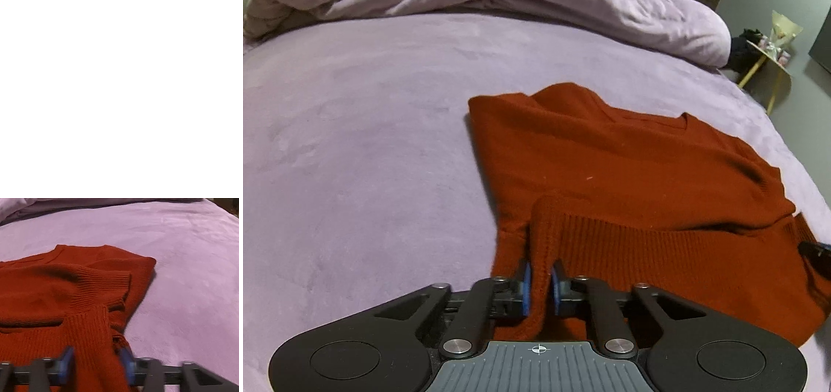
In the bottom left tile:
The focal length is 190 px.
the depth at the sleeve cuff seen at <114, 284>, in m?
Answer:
0.235 meters
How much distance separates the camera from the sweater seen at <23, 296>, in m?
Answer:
0.243 meters
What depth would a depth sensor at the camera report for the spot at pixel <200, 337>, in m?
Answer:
0.183 meters
